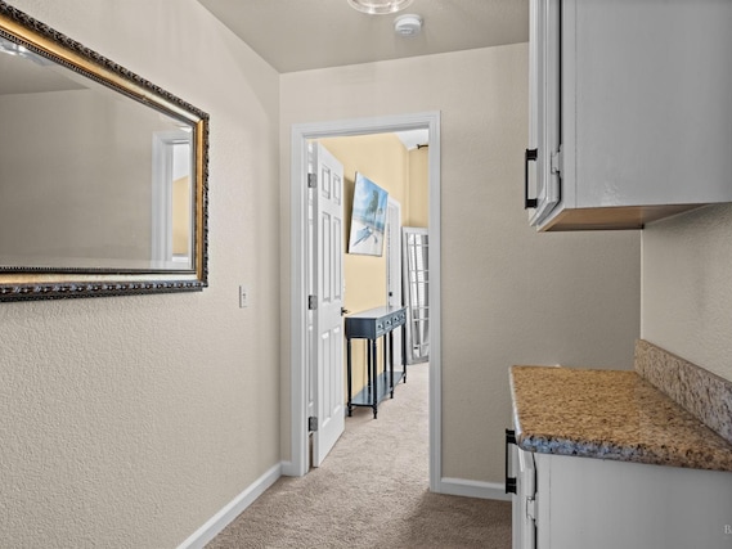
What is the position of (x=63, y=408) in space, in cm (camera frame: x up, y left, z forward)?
(-40, 91, 157)

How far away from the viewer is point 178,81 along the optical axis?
214 cm

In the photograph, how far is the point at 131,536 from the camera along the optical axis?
1.86 metres

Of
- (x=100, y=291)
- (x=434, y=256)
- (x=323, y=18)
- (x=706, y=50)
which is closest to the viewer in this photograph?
(x=706, y=50)

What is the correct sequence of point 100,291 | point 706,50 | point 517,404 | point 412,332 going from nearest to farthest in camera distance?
1. point 706,50
2. point 517,404
3. point 100,291
4. point 412,332

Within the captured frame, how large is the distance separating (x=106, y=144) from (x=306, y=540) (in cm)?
184

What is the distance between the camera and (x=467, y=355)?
9.35 ft

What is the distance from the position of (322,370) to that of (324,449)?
507mm

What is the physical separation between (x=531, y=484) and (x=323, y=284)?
232 cm

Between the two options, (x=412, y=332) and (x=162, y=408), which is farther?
(x=412, y=332)

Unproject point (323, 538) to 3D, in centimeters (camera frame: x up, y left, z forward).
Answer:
(-119, 19, 237)

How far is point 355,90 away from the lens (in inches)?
118

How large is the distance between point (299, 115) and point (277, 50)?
398 millimetres

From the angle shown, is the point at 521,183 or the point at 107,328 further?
the point at 521,183

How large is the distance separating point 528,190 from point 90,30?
1495mm

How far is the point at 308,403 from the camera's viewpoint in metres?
3.16

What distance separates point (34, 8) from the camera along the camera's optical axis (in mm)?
1480

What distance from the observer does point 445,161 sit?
288 centimetres

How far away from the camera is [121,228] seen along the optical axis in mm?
1800

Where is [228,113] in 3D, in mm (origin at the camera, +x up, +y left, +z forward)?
(777, 666, 2531)

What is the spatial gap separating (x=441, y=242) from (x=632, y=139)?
1834 mm

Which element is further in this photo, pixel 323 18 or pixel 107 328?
pixel 323 18

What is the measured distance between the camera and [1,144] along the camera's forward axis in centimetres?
136
